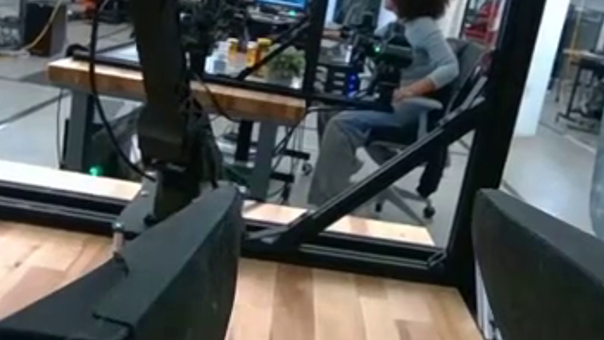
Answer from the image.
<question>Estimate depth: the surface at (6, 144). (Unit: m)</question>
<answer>Looks like 3.088 metres.</answer>
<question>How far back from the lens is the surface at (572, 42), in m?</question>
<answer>About 4.636 metres from the camera.</answer>
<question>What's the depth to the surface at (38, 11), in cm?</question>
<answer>That's 498.6 centimetres.</answer>
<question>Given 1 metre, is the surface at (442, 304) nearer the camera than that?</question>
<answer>Yes.</answer>
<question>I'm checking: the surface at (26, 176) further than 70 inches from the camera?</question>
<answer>No.</answer>
